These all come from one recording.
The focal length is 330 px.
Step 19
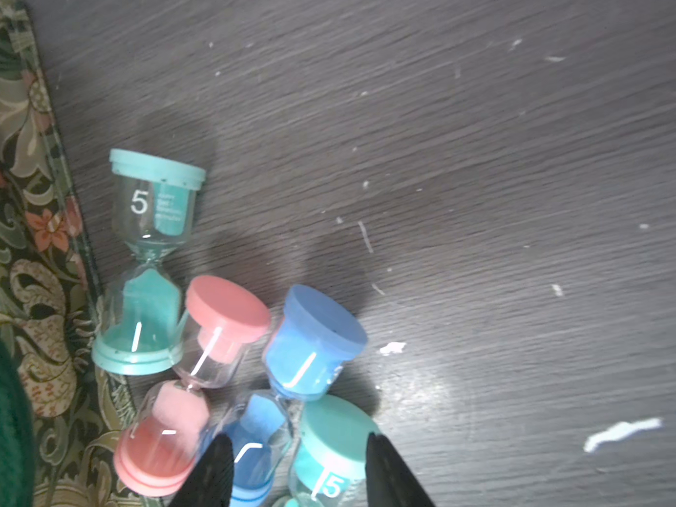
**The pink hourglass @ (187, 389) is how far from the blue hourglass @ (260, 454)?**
2.0 inches

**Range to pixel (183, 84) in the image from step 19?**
6.9 inches

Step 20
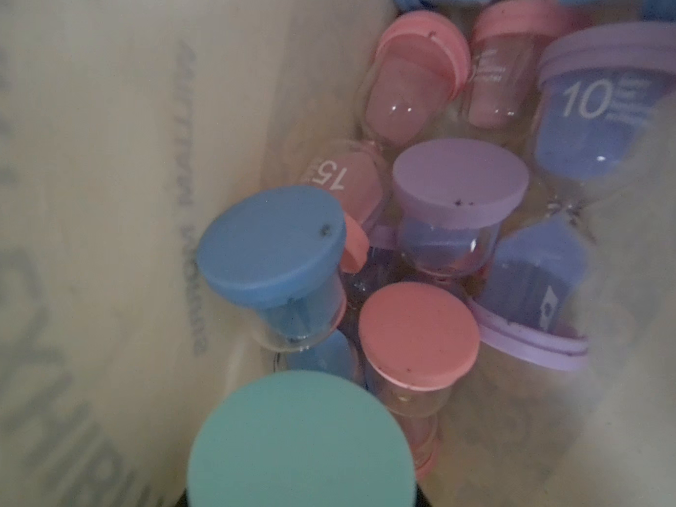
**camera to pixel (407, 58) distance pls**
4.6 inches

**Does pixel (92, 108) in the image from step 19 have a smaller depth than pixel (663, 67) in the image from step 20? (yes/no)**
no

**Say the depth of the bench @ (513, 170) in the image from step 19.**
6.4 inches

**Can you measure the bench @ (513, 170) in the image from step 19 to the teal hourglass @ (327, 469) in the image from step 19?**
6.1 inches

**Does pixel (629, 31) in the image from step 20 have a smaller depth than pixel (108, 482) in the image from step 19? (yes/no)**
yes

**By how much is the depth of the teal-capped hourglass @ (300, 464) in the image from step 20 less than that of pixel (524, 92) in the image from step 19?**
3.8 inches

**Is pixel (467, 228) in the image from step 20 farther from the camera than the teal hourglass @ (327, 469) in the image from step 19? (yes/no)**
no

